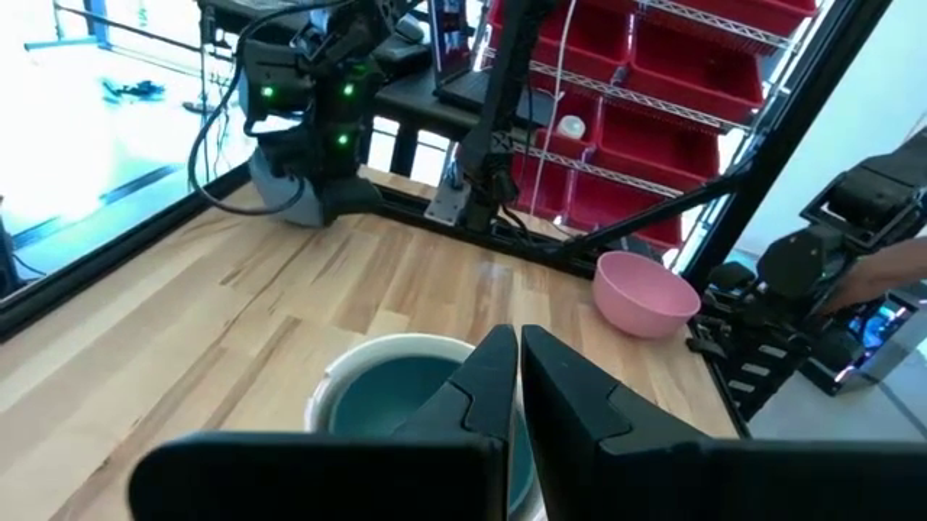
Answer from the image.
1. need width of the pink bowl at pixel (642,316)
From the image, the width of the pink bowl at pixel (642,316) is estimated at 12.9 centimeters.
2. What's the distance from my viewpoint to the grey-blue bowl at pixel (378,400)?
From where the picture was taken, the grey-blue bowl at pixel (378,400) is about 36.7 centimeters away.
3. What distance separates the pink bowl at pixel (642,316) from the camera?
The pink bowl at pixel (642,316) appears at a camera distance of 62.2 centimeters.
